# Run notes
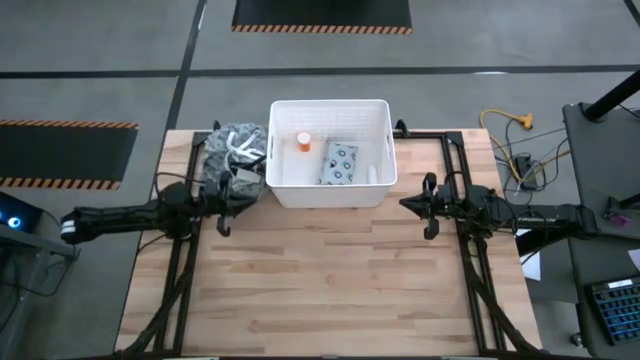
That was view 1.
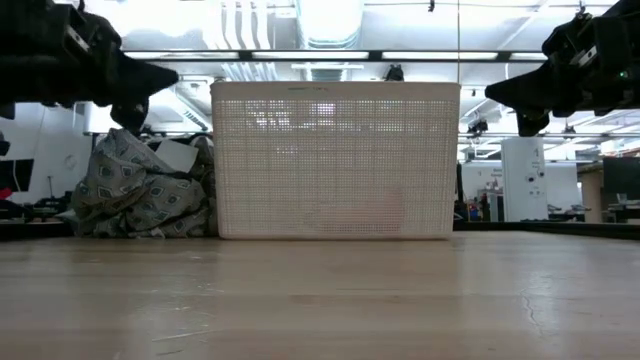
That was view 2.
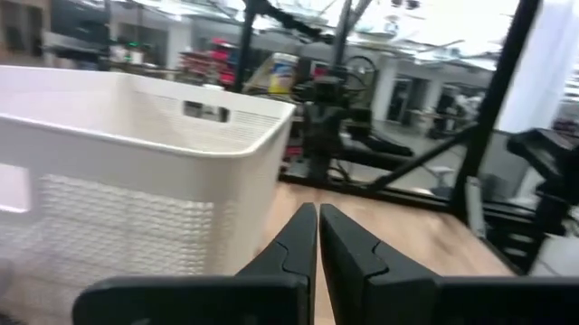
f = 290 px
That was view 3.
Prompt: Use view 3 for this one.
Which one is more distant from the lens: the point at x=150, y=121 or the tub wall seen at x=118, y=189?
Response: Of the point at x=150, y=121 and the tub wall seen at x=118, y=189, the more distant from the viewpoint is the point at x=150, y=121.

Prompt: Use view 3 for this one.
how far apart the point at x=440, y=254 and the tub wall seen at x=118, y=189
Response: Measured in 3D, the distance from the point at x=440, y=254 to the tub wall seen at x=118, y=189 is 0.574 metres.

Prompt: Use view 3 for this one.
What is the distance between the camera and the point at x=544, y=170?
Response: Relative to the camera, the point at x=544, y=170 sits at a depth of 0.833 metres.

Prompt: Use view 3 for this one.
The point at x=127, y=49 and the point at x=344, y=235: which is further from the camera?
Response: In terms of distance to the camera, between the point at x=127, y=49 and the point at x=344, y=235 the larger belongs to the point at x=127, y=49.

